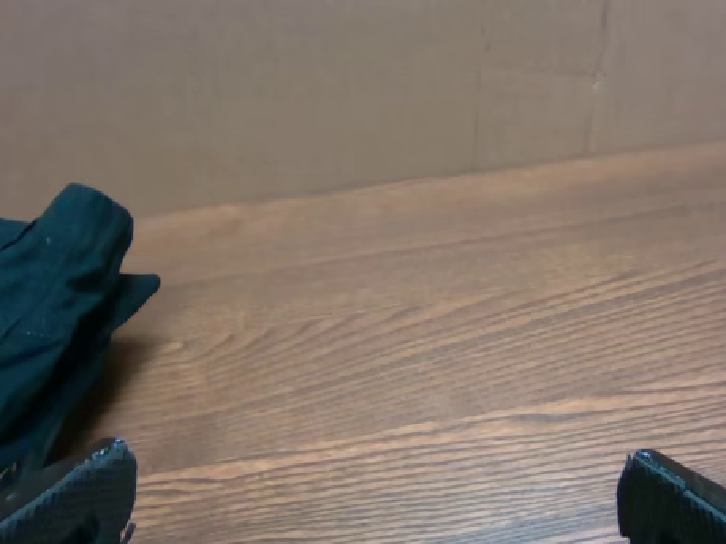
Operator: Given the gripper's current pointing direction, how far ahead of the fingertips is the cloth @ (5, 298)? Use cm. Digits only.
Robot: 16
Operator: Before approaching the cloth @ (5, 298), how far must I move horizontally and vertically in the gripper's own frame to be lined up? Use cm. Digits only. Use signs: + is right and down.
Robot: (-19, 5)
